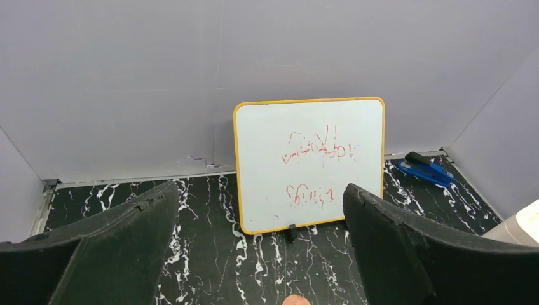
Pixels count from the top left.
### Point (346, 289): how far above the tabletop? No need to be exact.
It's 0 in up.

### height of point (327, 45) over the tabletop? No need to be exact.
It's 13 in up.

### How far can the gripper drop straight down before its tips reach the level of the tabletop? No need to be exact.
The tips are 17 in up.

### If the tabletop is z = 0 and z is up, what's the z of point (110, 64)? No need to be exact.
Its height is 11 in.

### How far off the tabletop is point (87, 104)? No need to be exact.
It's 8 in up.

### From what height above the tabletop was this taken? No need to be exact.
It's 22 in up.

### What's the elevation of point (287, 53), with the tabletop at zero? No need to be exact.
Its height is 12 in.

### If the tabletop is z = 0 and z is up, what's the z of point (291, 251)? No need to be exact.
It's 0 in up.

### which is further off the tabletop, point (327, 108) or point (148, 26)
It's point (148, 26).

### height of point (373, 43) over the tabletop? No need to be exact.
It's 13 in up.

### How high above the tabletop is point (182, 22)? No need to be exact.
It's 14 in up.

